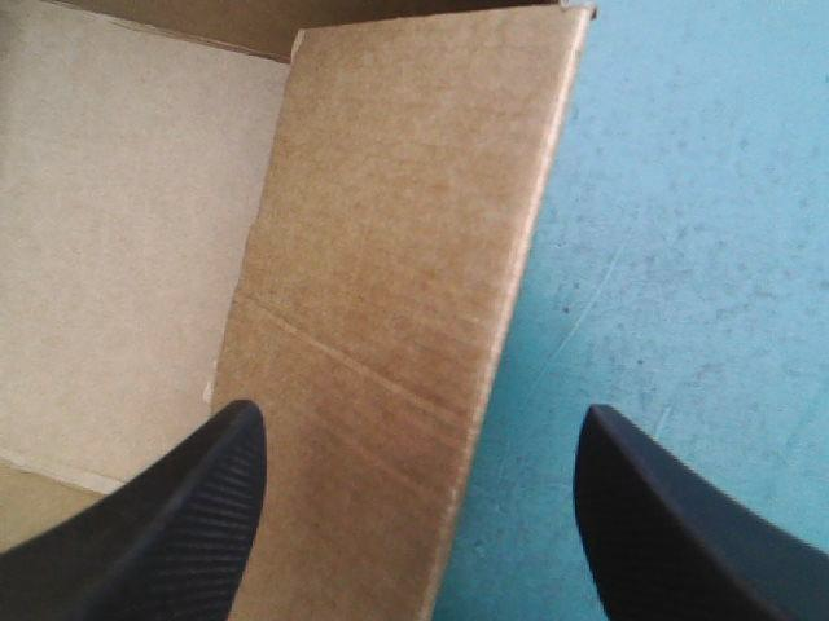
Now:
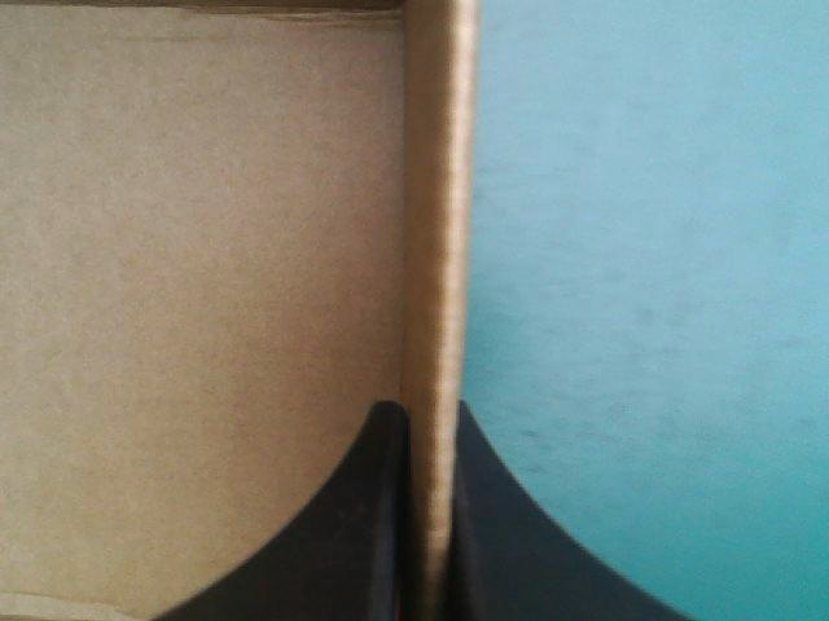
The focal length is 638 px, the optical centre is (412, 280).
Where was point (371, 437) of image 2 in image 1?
on the gripper
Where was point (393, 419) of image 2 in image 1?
on the gripper
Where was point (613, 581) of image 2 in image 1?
on the gripper
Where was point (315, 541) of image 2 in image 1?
on the gripper
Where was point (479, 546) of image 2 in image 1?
on the gripper
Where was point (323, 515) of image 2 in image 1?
on the gripper
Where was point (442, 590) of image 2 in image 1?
on the gripper
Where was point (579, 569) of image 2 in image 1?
on the gripper
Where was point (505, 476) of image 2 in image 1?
on the gripper
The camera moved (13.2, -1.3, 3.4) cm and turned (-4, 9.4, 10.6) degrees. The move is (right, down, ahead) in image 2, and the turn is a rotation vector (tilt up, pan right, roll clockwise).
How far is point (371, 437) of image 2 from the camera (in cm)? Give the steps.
Same point in image 1: it moves with the camera, so can't triangulate
Depth ≈ 10.2 cm
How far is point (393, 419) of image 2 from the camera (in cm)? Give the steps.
Same point in image 1: it moves with the camera, so can't triangulate
Depth ≈ 10.9 cm
